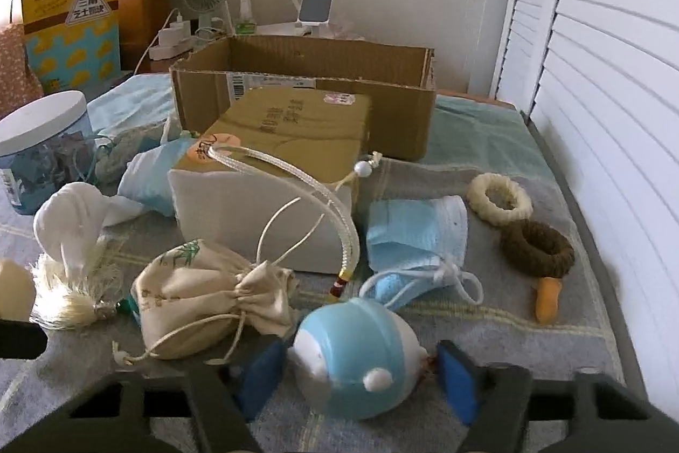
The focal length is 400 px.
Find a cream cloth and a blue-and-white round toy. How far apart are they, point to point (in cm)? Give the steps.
Cream cloth: at (192, 292), depth ≈ 16.4 cm
Blue-and-white round toy: at (357, 358), depth ≈ 13.2 cm
Offset in the image plane ≈ 7.4 cm
Depth offset = 16.4 − 13.2 = 3.2 cm
Total distance = √(offset in the image plane² + depth offset²) = √(7.4² + 3.2²) = 8.1 cm
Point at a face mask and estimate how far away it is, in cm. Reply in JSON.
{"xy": [414, 241], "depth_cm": 18.3}
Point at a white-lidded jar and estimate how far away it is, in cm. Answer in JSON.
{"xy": [43, 146], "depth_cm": 22.6}
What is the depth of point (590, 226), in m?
0.284
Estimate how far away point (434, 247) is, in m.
0.183
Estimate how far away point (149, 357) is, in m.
0.163
